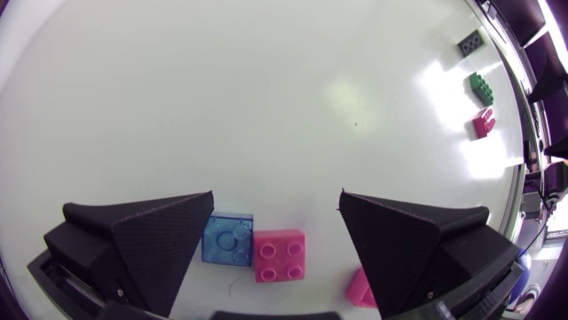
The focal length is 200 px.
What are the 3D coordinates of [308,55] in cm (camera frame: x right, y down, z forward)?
(2.9, -7.6, 15.9)

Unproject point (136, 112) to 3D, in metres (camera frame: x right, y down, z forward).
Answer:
(-0.110, -0.025, 0.132)

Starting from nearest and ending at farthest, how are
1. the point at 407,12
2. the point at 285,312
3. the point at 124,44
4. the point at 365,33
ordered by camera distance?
the point at 285,312
the point at 124,44
the point at 365,33
the point at 407,12

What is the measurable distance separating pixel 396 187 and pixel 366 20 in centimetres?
18.0

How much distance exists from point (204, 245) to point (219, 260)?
0.012m

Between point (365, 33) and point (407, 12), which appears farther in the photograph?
point (407, 12)

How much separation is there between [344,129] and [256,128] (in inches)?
2.65

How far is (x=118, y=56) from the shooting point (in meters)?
0.139

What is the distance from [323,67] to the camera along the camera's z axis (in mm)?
159

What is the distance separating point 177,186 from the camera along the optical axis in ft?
0.415

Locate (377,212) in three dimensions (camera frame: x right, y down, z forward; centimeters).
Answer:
(4.1, 2.7, 6.9)

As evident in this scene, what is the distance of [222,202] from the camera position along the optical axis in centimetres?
12.9

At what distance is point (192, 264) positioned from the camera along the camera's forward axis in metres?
0.116

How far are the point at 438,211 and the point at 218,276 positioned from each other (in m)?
0.137

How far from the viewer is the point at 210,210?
0.355ft

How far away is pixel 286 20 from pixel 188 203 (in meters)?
0.173

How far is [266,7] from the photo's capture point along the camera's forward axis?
0.167m

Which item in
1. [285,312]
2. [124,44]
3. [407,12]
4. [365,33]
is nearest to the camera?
[285,312]

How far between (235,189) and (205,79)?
86mm

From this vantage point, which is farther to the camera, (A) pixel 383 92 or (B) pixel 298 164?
(A) pixel 383 92

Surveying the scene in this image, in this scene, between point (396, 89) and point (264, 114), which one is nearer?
point (264, 114)

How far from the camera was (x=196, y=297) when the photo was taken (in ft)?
0.362

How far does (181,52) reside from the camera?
5.76 inches
